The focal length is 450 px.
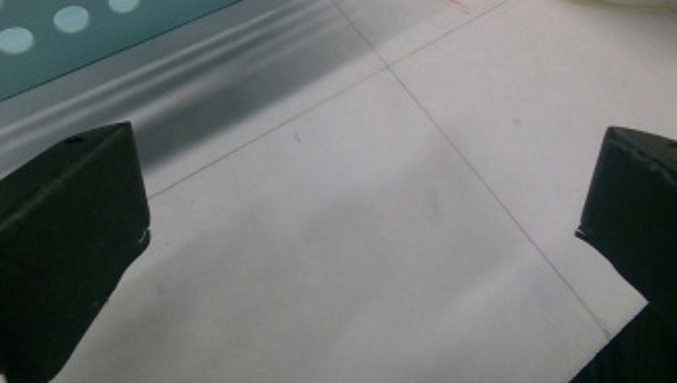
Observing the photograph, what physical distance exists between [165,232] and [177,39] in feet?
0.217

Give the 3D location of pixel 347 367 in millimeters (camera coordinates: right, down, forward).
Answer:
(2, 46, 118)

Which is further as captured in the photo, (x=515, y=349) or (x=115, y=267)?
(x=515, y=349)

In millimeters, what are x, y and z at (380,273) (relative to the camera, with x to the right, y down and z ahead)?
(12, 23, 129)

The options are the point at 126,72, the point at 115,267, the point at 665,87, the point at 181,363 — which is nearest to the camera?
the point at 115,267

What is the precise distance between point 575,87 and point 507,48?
0.028 meters

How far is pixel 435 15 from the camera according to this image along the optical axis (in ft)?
0.543

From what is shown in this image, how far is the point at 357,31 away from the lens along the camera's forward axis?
158mm

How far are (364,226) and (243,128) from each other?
4.8cm

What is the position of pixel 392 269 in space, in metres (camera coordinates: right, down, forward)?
(0.016, 0.022, 0.129)

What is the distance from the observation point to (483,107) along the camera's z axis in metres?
0.154

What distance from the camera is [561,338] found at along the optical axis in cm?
12.9

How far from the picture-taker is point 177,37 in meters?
0.146

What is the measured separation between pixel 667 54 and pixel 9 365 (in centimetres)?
22.3

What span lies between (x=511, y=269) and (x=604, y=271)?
0.100 ft

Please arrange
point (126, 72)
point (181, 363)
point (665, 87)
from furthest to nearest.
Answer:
point (665, 87), point (126, 72), point (181, 363)

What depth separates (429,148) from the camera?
0.145m

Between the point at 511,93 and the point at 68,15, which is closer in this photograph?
the point at 68,15

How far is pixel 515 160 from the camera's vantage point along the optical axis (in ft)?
0.485

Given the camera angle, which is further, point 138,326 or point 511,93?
point 511,93

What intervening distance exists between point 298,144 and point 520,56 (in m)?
0.091

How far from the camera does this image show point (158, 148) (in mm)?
133

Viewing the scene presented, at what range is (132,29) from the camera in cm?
13.4
